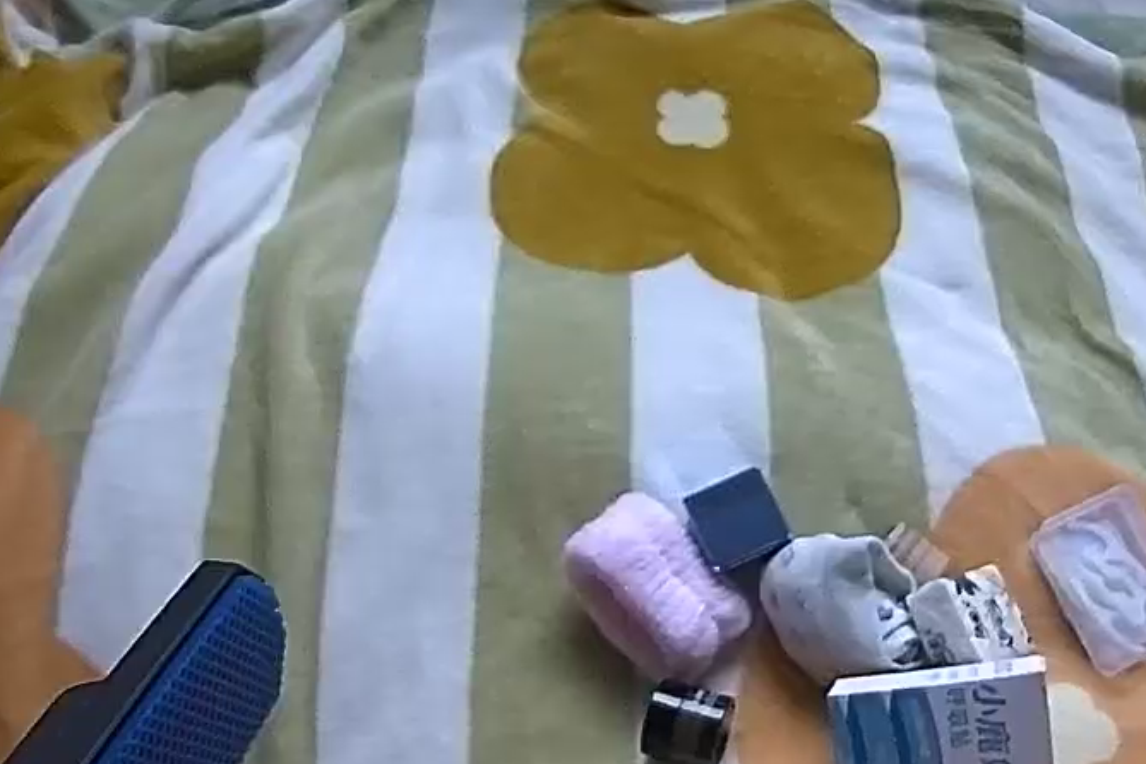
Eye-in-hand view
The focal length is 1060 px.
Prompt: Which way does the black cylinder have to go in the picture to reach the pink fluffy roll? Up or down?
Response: up

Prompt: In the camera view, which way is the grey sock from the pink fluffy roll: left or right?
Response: right

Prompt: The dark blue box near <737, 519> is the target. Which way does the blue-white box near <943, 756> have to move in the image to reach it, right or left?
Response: left

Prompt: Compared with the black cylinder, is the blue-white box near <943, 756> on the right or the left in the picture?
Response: right

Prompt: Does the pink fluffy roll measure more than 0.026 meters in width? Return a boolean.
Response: true

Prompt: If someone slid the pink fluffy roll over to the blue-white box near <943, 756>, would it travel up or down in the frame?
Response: down

